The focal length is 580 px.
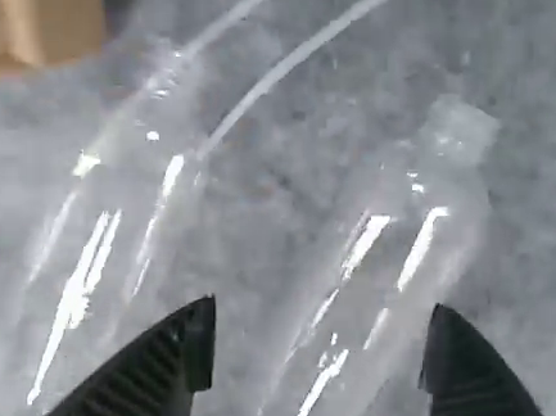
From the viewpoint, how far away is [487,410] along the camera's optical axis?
0.322ft

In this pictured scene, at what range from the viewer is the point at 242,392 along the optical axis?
0.22 metres

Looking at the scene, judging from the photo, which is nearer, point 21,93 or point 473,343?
point 473,343

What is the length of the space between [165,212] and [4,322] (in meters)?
0.08

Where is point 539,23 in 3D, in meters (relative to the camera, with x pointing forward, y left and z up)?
(0.172, -0.077, 0.054)

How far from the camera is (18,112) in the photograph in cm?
18.7

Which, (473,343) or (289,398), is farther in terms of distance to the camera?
(289,398)

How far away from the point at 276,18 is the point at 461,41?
5.5 centimetres

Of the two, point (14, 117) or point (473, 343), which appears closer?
point (473, 343)

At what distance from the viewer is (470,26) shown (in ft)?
0.57

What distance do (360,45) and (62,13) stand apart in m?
0.08

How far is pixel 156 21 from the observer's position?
17.6 cm

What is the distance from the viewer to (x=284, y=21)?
175mm

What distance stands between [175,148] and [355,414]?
0.391 feet

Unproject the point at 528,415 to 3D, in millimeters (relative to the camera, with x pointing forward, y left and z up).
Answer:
(97, -42, -35)

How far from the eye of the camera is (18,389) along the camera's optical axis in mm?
220

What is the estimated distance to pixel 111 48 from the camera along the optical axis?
0.18 metres

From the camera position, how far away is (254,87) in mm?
181

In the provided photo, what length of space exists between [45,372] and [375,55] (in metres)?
0.17

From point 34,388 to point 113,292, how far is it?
54 mm

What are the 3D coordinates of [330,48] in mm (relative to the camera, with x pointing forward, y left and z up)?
(176, -16, 48)
